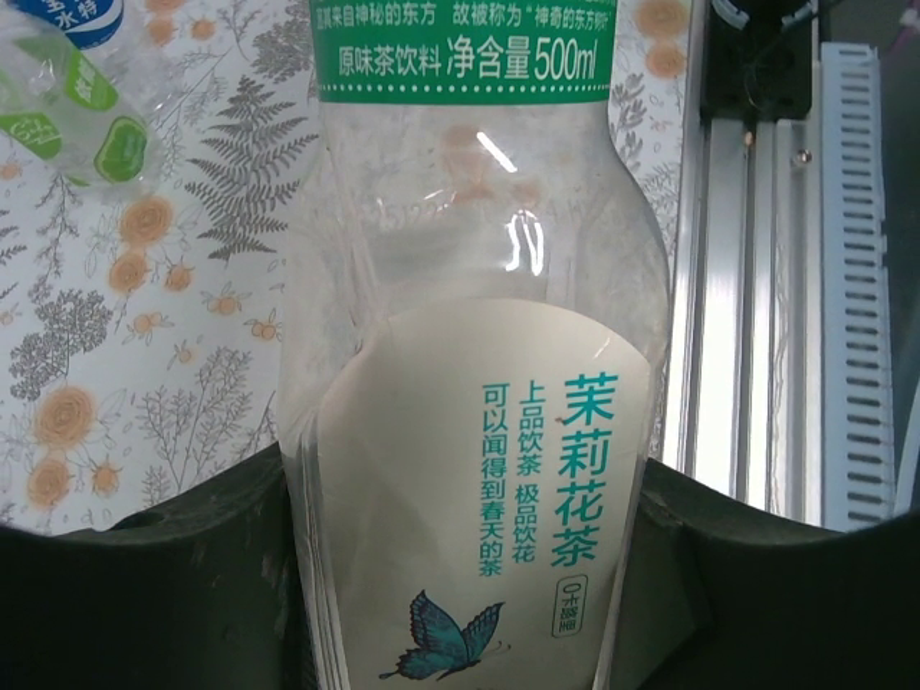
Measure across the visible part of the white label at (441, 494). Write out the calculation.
Actual size ≈ 4.1 cm
Edges: (324, 494), (630, 494)
Size in the image = 630 − 324 = 306 px
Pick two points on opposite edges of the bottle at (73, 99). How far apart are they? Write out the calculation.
Actual size ≈ 6.5 cm
Edges: (25, 147), (100, 73)
Size in the image = √((100 − 25)² + (147 − 73)²) = 105 px
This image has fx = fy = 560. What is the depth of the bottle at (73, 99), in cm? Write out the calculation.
Depth = focal length × actual size / size in the image = 560 × 6.5 / 105 = 34.7 cm
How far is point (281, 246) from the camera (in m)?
0.391
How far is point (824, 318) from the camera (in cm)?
34.2
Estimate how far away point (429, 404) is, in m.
0.065
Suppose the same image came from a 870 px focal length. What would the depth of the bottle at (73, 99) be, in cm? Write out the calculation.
Depth = focal length × actual size / size in the image = 870 × 6.5 / 105 = 53.9 cm
